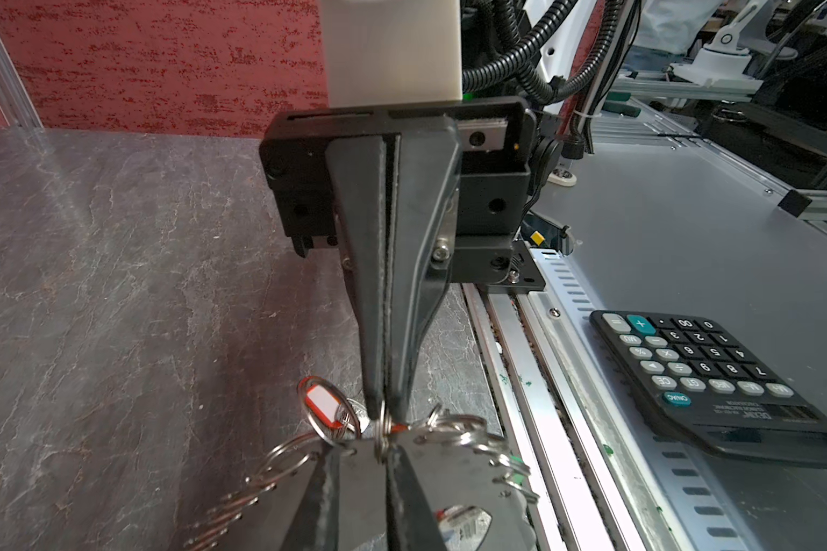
**Question:** how much further does the gripper need to advance to be level with the calculator near 722,382
[1] 5.5 inches [2] 9.5 inches
**Answer:** [1]

**Question:** Which way should I jog the tool to line it up with the calculator near 722,382, left or right?
[1] left [2] right
**Answer:** [2]

